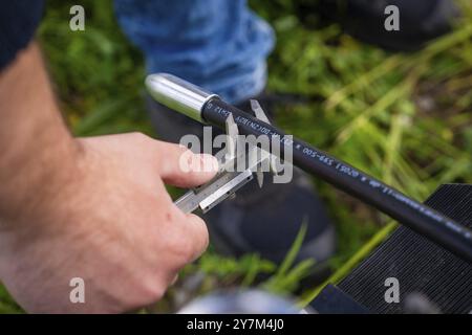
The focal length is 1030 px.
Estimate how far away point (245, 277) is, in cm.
107.1
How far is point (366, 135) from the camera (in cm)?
118.3
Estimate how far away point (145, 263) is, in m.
0.682
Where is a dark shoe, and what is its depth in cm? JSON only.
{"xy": [259, 208], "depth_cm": 112.3}
